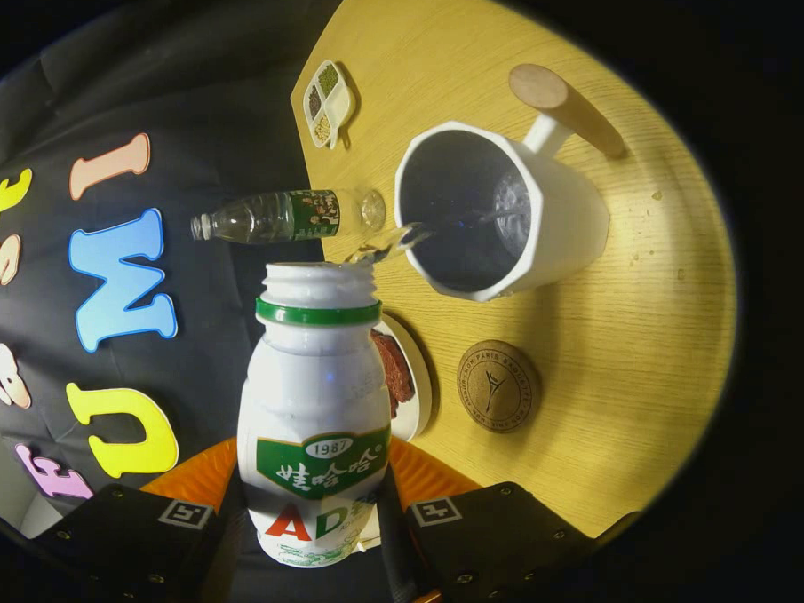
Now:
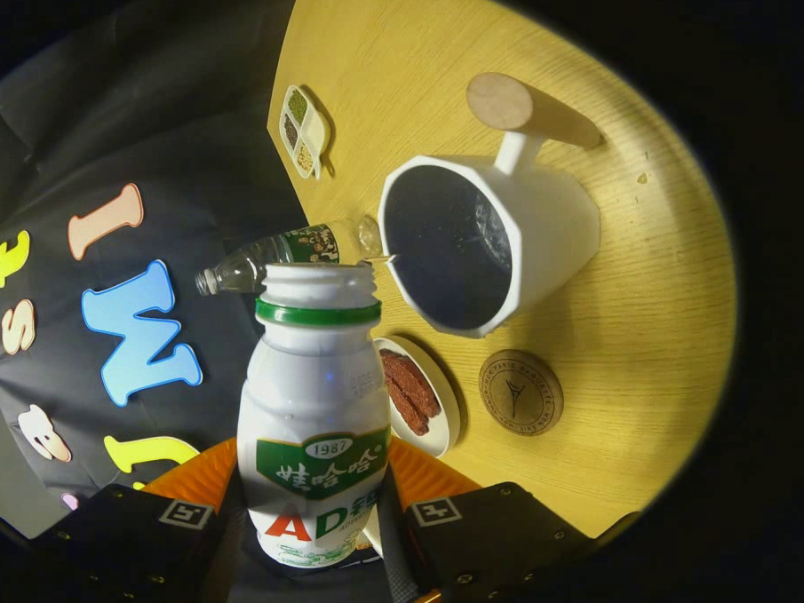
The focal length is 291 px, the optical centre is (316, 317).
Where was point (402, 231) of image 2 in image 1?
[417, 194]
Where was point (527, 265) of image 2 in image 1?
[542, 237]
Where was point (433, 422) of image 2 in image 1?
[403, 407]
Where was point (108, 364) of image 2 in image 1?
[85, 307]
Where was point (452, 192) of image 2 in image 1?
[477, 160]
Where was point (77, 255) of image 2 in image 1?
[75, 195]
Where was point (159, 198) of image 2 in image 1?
[168, 150]
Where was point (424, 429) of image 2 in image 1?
[392, 414]
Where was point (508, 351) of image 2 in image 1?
[494, 341]
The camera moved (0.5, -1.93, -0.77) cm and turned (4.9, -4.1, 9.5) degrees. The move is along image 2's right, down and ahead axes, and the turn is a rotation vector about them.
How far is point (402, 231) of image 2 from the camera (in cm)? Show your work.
In image 1: (417, 194)
Lens distortion: too large to triangulate
Depth by eye: about 14.1 cm
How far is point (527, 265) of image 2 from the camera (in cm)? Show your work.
In image 1: (542, 237)
Lens distortion: too large to triangulate
Depth by eye: about 8.0 cm
